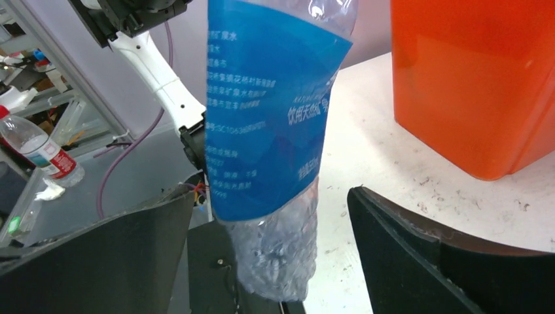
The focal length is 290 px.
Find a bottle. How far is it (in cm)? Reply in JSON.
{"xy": [23, 135], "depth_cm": 61.4}
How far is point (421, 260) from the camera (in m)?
0.078
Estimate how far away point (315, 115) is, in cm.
9.0
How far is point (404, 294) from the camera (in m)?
0.088
